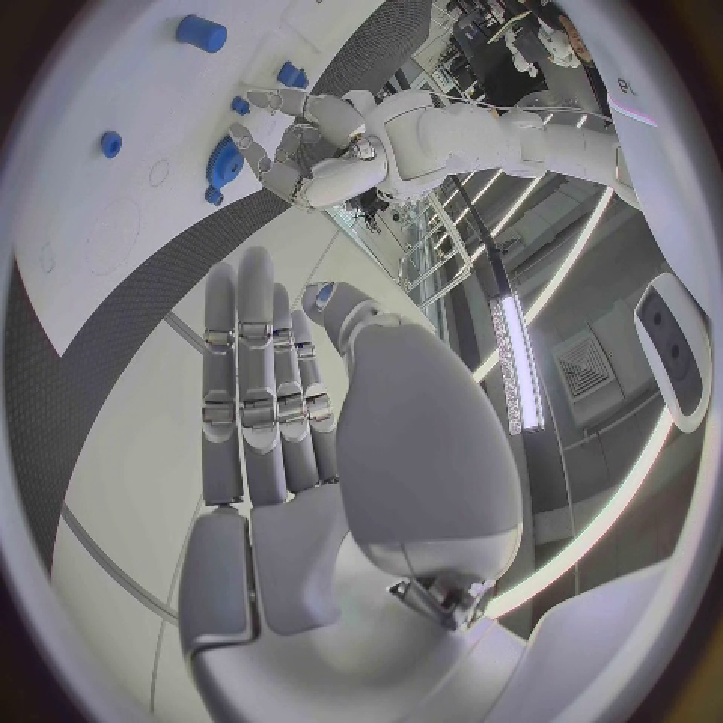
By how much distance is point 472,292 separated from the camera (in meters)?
2.237

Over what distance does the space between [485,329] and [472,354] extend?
0.953ft

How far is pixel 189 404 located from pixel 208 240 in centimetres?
92.4

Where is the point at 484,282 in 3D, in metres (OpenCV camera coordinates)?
(1.597, -0.773, 2.129)

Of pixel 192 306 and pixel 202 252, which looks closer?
pixel 202 252

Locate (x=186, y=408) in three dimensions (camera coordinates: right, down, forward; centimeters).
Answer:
(-89.9, 20.6, 85.1)

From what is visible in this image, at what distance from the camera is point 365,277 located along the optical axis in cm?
117.0

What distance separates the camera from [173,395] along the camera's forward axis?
81.1 cm

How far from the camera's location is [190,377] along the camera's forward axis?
0.859 metres

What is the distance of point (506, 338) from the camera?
20.26 inches

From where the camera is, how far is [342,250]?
3.684 feet

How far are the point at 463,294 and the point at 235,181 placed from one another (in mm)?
2660

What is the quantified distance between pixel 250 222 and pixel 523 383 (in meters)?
0.792

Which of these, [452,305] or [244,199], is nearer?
[244,199]

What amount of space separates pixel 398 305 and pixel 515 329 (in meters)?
0.797

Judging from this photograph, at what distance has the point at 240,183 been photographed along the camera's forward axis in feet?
0.825

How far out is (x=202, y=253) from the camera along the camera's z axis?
287 millimetres

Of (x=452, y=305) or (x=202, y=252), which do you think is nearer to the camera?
(x=202, y=252)

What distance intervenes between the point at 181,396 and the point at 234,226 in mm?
908

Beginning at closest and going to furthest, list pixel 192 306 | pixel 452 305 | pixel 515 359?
pixel 515 359, pixel 192 306, pixel 452 305

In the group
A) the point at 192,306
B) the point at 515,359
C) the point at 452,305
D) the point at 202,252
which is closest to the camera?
the point at 202,252

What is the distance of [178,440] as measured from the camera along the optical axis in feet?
2.727

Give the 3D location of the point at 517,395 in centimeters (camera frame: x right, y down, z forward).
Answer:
(45.9, 7.8, 46.1)
